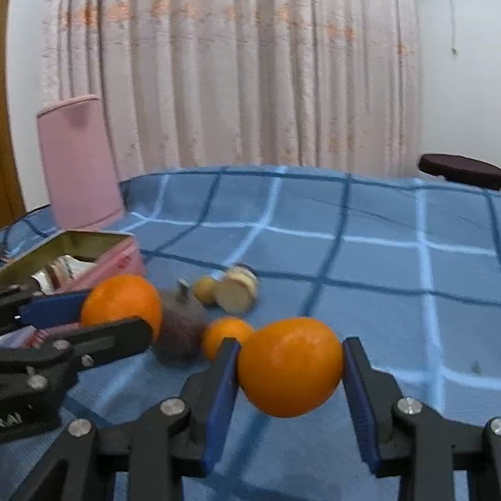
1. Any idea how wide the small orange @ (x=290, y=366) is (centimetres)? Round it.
4cm
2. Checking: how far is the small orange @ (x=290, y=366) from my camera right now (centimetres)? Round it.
10cm
